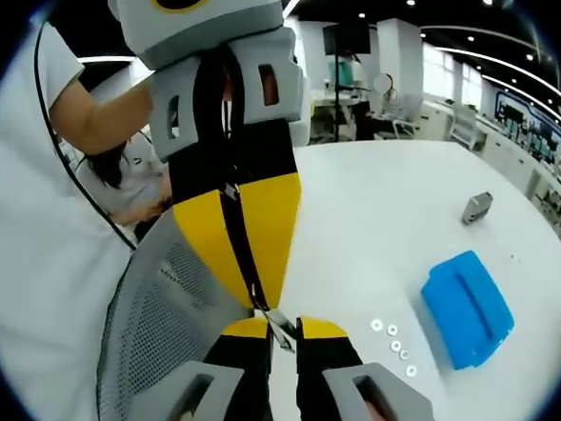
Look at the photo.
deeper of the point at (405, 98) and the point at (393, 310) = the point at (405, 98)
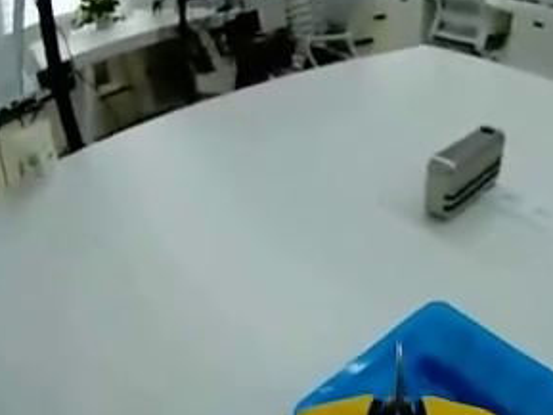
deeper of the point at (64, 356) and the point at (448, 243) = the point at (448, 243)
